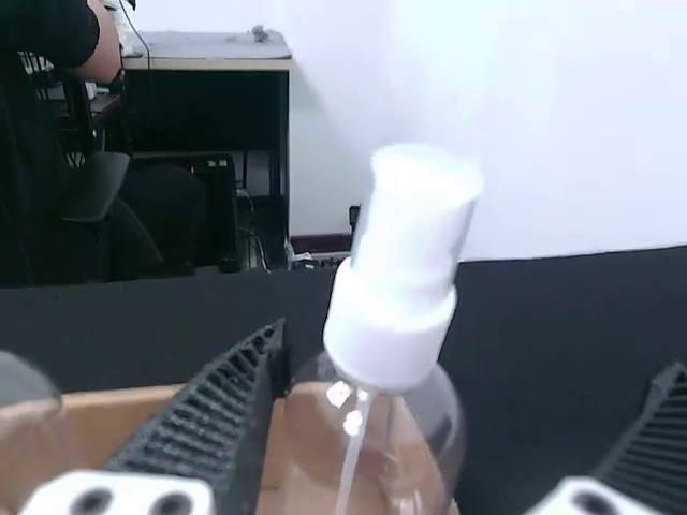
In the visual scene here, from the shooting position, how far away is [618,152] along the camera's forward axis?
0.665m

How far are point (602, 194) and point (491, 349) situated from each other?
548mm

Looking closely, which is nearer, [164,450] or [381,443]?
[164,450]

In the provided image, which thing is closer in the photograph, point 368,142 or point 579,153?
point 579,153

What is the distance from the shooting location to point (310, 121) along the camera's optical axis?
5.323 ft

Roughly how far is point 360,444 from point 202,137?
1538 mm

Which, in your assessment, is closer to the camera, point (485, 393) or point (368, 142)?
point (485, 393)

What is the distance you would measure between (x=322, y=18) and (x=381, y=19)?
0.182 m

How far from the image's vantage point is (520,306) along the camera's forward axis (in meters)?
0.293

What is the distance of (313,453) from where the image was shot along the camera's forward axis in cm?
12.7

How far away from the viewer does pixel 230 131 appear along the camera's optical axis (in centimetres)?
154.9

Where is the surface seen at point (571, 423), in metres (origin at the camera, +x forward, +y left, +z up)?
(0.220, -0.105, -0.077)

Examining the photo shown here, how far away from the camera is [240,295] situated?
0.961 ft

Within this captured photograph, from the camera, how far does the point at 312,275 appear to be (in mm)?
312

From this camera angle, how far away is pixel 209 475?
8.1 centimetres

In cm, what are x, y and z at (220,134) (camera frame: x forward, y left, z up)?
(154.7, 36.9, 37.2)

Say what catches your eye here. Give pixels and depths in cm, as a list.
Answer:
- cardboard box (98, 408): 15.9 cm

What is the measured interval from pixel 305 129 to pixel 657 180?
1.190 metres
